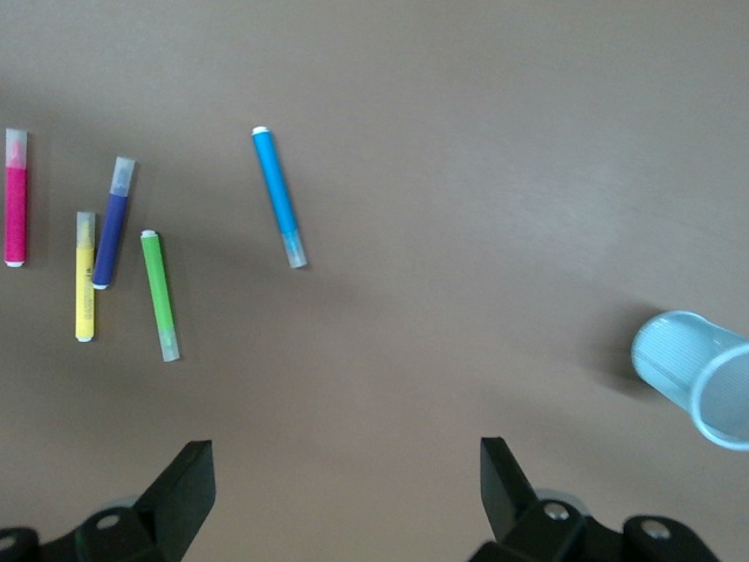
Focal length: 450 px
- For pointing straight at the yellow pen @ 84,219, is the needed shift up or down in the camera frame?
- up
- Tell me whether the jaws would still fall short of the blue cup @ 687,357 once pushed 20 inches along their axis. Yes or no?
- no
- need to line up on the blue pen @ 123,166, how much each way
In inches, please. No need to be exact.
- left by 9 inches, up by 5 inches
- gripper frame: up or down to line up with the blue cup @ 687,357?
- down
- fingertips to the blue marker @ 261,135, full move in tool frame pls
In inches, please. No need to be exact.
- left by 4 inches, up by 6 inches, forward by 11 inches
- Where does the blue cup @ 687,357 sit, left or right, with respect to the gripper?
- right
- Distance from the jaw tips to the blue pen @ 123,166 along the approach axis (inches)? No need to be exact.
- 11 inches
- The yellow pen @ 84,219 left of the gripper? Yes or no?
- yes
